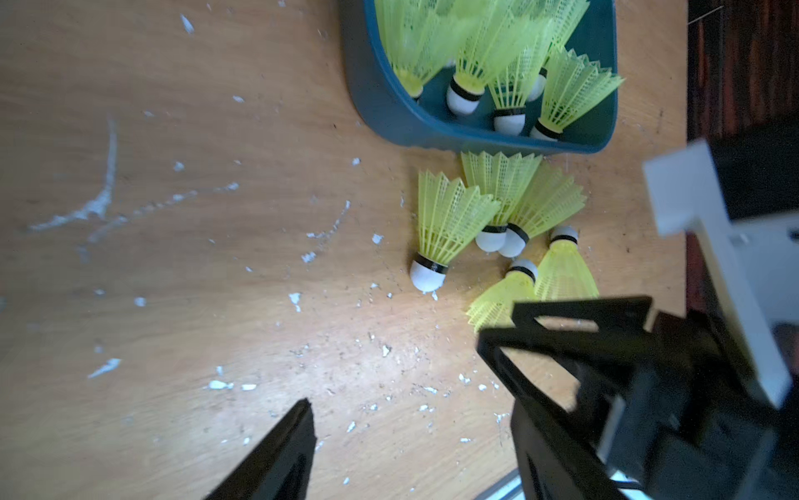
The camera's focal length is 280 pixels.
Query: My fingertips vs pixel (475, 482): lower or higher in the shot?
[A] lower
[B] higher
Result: B
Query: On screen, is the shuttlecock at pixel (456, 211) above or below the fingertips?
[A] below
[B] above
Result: B
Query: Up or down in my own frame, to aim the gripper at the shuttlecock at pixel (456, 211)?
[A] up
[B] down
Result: A
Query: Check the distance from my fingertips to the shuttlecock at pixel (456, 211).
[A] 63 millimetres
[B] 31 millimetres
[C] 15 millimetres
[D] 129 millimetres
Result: D
